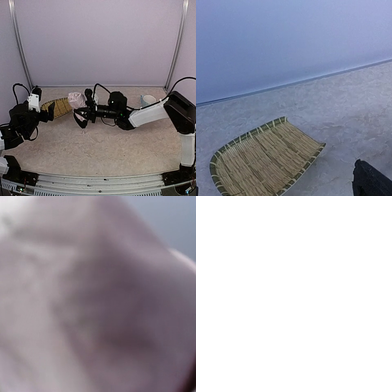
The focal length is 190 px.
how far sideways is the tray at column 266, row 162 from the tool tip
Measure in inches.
0.4 in to the left
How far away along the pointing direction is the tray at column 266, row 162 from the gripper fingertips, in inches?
7.4 in
